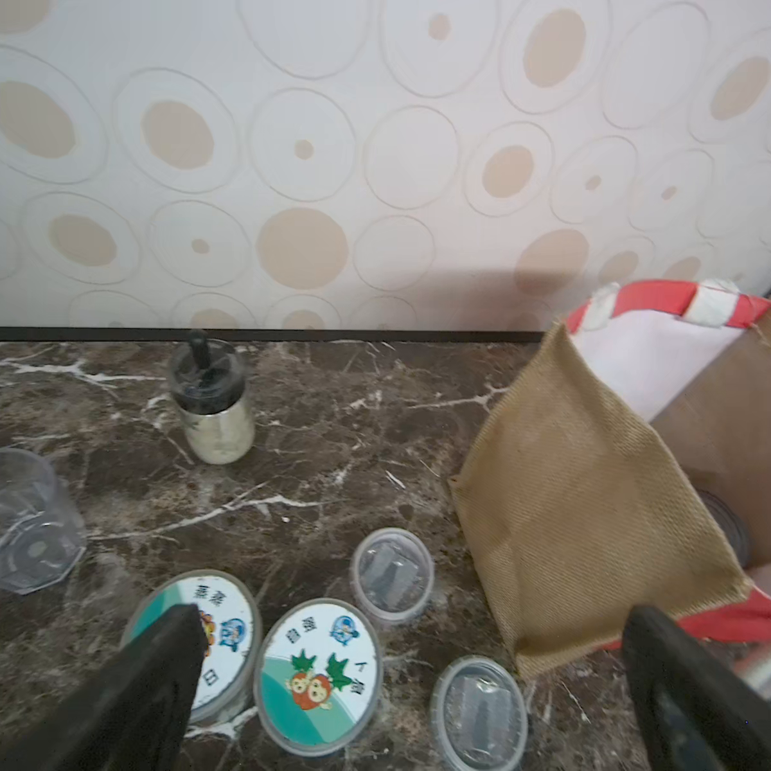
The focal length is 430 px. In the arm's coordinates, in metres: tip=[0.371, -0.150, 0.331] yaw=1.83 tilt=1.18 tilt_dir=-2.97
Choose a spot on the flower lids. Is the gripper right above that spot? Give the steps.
Flower lids: at (319, 674)
Going straight down, the gripper lands at: (336, 722)
Offset right in the image ~ -0.013 m
Offset up in the image ~ 0.023 m
Image right, in the arm's axes = (cos(yaw), sin(yaw)) = (cos(1.83), sin(1.83)) = (-0.256, 0.967)
Image up, in the arm's axes = (-sin(yaw), cos(yaw)) = (-0.967, -0.256)
Move = offset right * image right + offset up * image up = -0.013 * (-0.256, 0.967) + 0.023 * (-0.967, -0.256) = (-0.019, -0.018) m
Target = tip + move = (0.371, -0.150) + (-0.019, -0.018) = (0.352, -0.168) m
Length of the move = sqrt((-0.019)**2 + (-0.018)**2) = 0.026 m
Lined up (within 0.02 m)? 0.026 >= 0.02, so no
